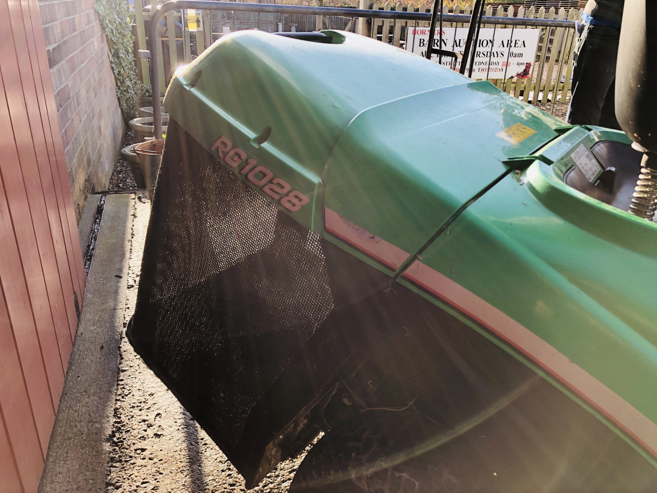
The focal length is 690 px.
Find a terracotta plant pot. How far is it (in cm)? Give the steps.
Pixel: (150, 161)
Edge pixels: (148, 196), (150, 140)
Size in the image = √((150 - 148)² + (196 - 140)²) = 56 px
Real size ≈ 34.7 cm
Depth = focal length · real size / size in the image = 690 · 34.7 / 56 = 427.6 cm
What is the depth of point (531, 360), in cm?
212.4
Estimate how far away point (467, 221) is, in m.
2.167
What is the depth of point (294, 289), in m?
2.359
